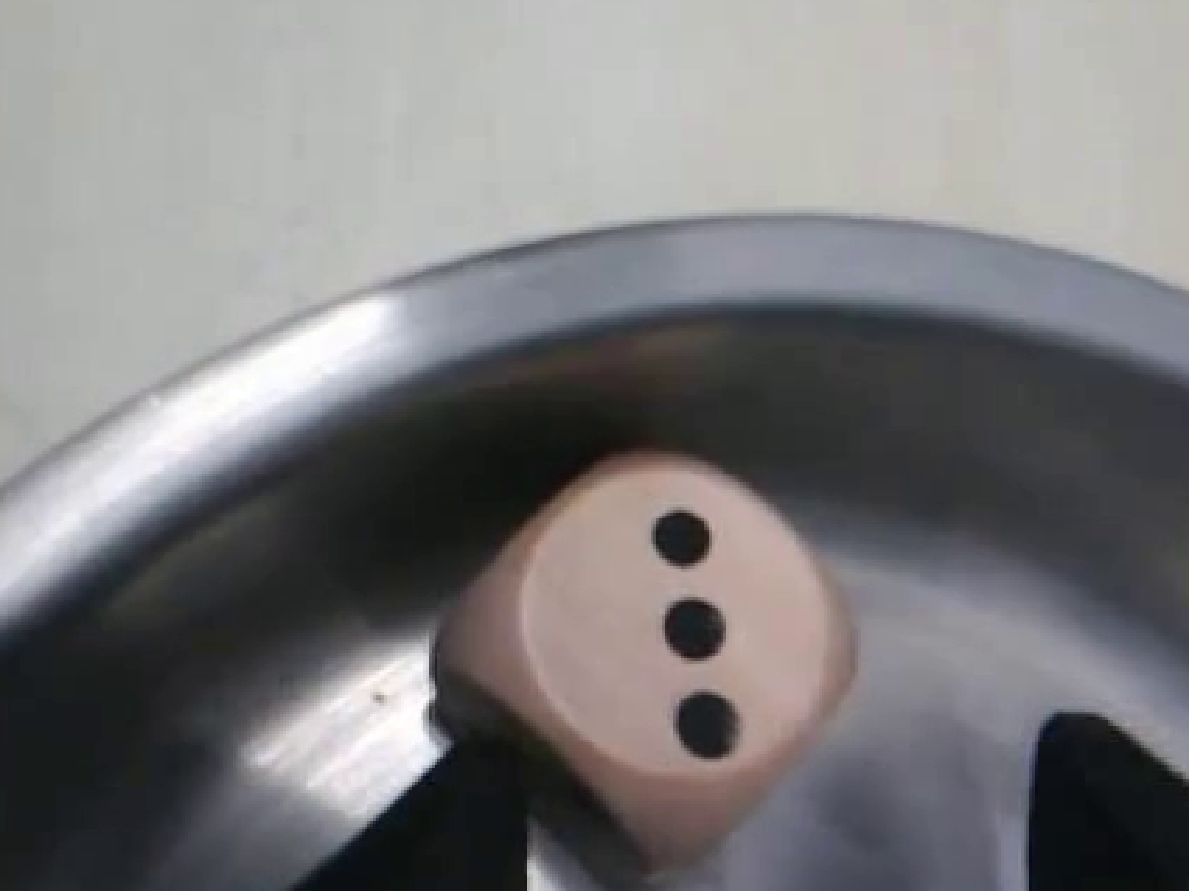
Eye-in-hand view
<question>Find the distance between the die at column 643, row 651 and the steel bowl at column 954, row 337. Give it in centimeters. Tell me briefly.</question>
<answer>Straight line: 3.8 centimetres.</answer>
<question>Find the distance between the steel bowl and the camera. Give it in centimeters. Answer in a sentence.</question>
<answer>The depth is 11.9 centimetres.</answer>
<question>Give your best guess for how wide the die is. Give it in centimeters. Tell me briefly.</question>
<answer>Best guess: 3.0 centimetres.</answer>
<question>What depth would a depth sensor at the camera report for the die in centimeters? Tell me briefly.</question>
<answer>Close to 11.6 centimetres.</answer>
